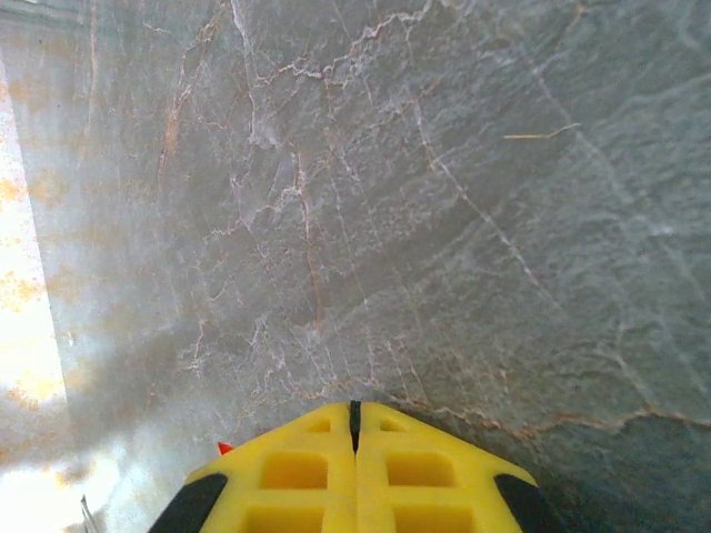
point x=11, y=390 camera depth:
59.1 cm
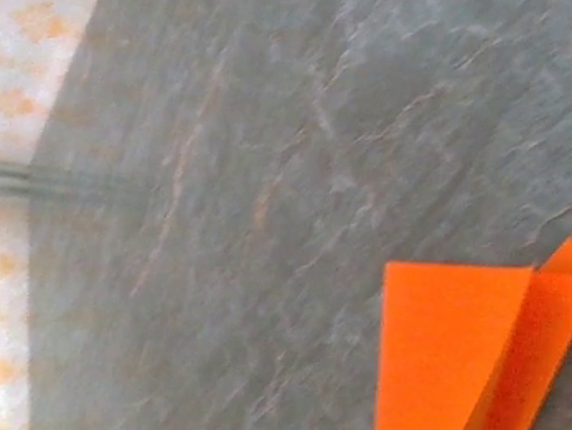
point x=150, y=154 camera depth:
46.0 cm
